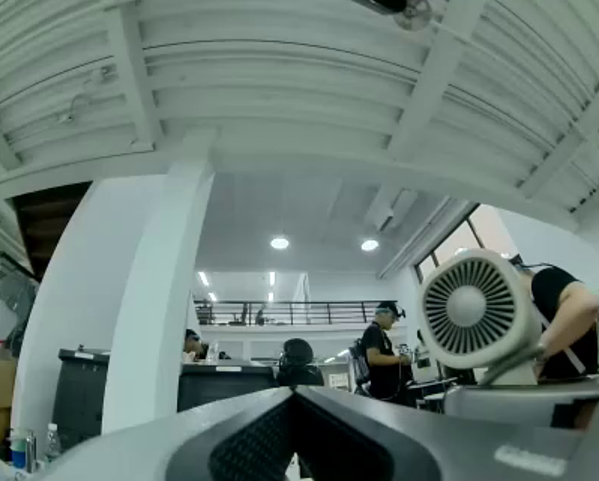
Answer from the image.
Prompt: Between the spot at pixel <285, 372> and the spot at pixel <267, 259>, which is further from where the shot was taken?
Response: The spot at pixel <267, 259>.

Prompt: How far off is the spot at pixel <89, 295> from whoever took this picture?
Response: 1.10 m.

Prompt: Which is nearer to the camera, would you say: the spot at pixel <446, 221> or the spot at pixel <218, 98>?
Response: The spot at pixel <218, 98>.

